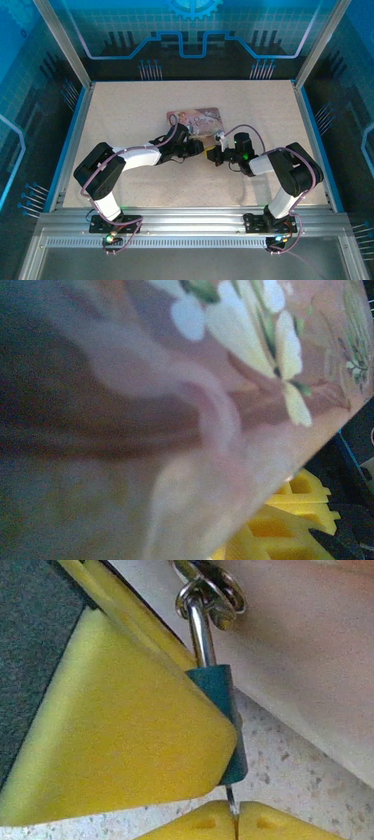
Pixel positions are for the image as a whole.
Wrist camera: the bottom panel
The gripper needs to line up with the small padlock @ (215,690); what side-to-side move does that take, in mm?
Answer:
left by 5
I want to know how far the small padlock @ (215,690) is from the camera. (Unit: mm)
Answer:
85
From the end effector's own viewpoint, up or down to point at the small padlock @ (215,690)?
Answer:
up
